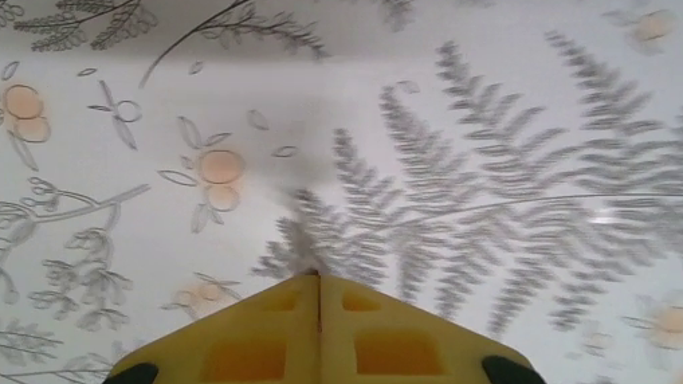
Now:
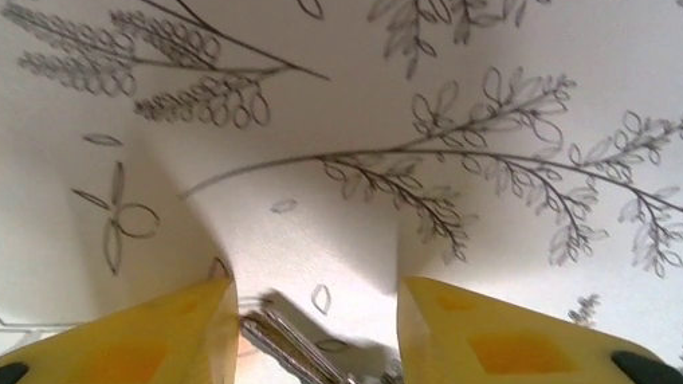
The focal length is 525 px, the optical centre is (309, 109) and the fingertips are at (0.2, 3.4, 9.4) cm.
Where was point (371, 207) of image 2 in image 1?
[244, 46]
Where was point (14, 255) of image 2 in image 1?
[82, 158]
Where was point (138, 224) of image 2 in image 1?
[130, 113]
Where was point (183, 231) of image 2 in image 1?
[154, 107]
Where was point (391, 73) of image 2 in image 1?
out of view
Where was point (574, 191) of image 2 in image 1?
out of view
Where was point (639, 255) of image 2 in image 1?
out of view
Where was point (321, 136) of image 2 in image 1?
[189, 17]
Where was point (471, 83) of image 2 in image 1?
out of view
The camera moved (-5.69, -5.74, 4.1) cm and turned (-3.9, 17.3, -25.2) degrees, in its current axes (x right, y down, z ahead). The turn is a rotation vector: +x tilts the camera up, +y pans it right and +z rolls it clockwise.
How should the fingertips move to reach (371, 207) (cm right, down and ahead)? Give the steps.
Same point in image 1: (244, 46)
Lens distortion: small
Without the rotation = (244, 46) rotated by (3.9, -17.3, 25.2) degrees = (121, -56)
Parallax in y = -56 − 207 = -263 px
Pixels from centre = -56 − 109 = -165 px
Depth = (focal length × move down − pixels from centre × move ahead) ÷ parallax = (525 × (-5.74) − (-165) × 4.1) ÷ (-263) = (-3013.5 − (-676.5)) ÷ (-263) = -2337 ÷ (-263) = 8.9 cm
Right of the camera = (x − centre x) × depth ÷ focal length = (371 − 309) × 8.9 ÷ 525 = 1.1 cm
Down from the camera = (y − centre y) × depth ÷ focal length = (207 − 109) × 8.9 ÷ 525 = 1.7 cm
From the fingertips = (right, down, depth) − fingertips = (1.1, 1.7, 8.9) − (0.2, 3.4, 9.4) = (0.9, -1.7, -0.5) cm
Would closing now pinch that exact spot? no
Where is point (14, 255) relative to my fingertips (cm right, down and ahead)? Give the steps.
Same point in image 1: (82, 158)
Lens distortion: small
Without the rotation = (82, 158) rotated by (3.9, -17.3, 25.2) degrees = (-128, -33)
Parallax in y = -33 − 255 = -288 px
Pixels from centre = -33 − 109 = -142 px
Depth = (focal length × move down − pixels from centre × move ahead) ÷ parallax = (525 × (-5.74) − (-142) × 4.1) ÷ (-288) = (-3013.5 − (-582.2)) ÷ (-288) = -2431.3 ÷ (-288) = 8.4 cm
Right of the camera = (x − centre x) × depth ÷ focal length = (14 − 309) × 8.4 ÷ 525 = -4.7 cm
Down from the camera = (y − centre y) × depth ÷ focal length = (255 − 109) × 8.4 ÷ 525 = 2.3 cm
From the fingertips = (right, down, depth) − fingertips = (-4.7, 2.3, 8.4) − (0.2, 3.4, 9.4) = (-4.9, -1.1, -1.0) cm
Would closing now pinch that exact spot? maybe
